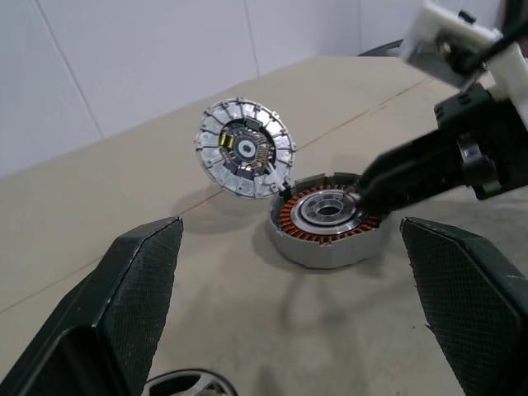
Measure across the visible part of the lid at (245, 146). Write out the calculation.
Actual size: about 7.2 cm
Edge pixels: (232, 192), (259, 103)
Size in pixels = sqrt((259 - 232)^2 + (192 - 103)^2) = 93 px
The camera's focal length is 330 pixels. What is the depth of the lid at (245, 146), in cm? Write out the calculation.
Distance from the camera = focal length * actual size / size in pixels = 330 * 7.2 / 93 = 25.5 cm
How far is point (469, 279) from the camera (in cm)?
7.0
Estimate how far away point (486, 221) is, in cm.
23.6
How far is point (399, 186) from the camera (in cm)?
20.8
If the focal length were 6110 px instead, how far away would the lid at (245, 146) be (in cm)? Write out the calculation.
Distance from the camera = focal length * actual size / size in pixels = 6110 * 7.2 / 93 = 473.0 cm
